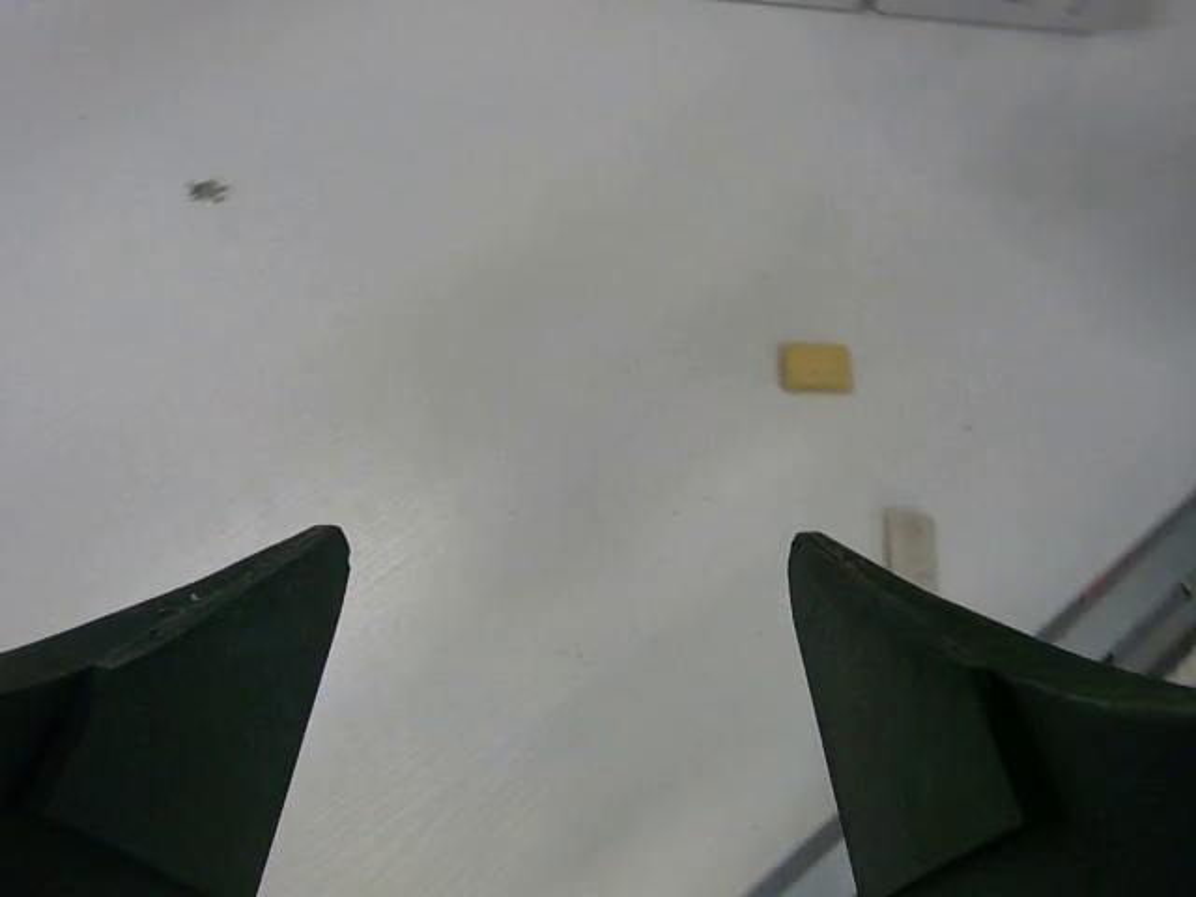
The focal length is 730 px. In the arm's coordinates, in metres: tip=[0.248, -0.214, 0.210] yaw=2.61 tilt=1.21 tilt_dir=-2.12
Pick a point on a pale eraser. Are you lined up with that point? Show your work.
Pale eraser: at (911, 539)
Spot straight below the gripper: (553, 633)
Offset right in the image ≈ 0.168 m
Offset up in the image ≈ 0.044 m
Image right, in the arm's axes = (cos(yaw), sin(yaw)) = (cos(2.61), sin(2.61)) = (-0.862, 0.507)
Image up, in the arm's axes = (-sin(yaw), cos(yaw)) = (-0.507, -0.862)
Move = offset right × image right + offset up × image up = 0.168 × (-0.862, 0.507) + 0.044 × (-0.507, -0.862) = (-0.167, 0.047) m
New position = tip + move = (0.248, -0.214) + (-0.167, 0.047) = (0.081, -0.167) m
Length of the move = √((-0.167)² + 0.047²) = 0.173 m
Lined up (within 0.02 m)? 0.173 ≥ 0.02, so no
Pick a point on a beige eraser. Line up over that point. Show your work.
Beige eraser: at (817, 367)
Spot straight below the gripper: (553, 633)
Offset right in the image ≈ 0.128 m
Offset up in the image ≈ 0.129 m
Image right, in the arm's axes = (cos(yaw), sin(yaw)) = (cos(2.61), sin(2.61)) = (-0.862, 0.507)
Image up, in the arm's axes = (-sin(yaw), cos(yaw)) = (-0.507, -0.862)
Move = offset right × image right + offset up × image up = 0.128 × (-0.862, 0.507) + 0.129 × (-0.507, -0.862) = (-0.176, -0.046) m
New position = tip + move = (0.248, -0.214) + (-0.176, -0.046) = (0.072, -0.260) m
Length of the move = √((-0.176)² + (-0.046)²) = 0.182 m
Already lined up (within 0.02 m)? 0.182 ≥ 0.02, so no
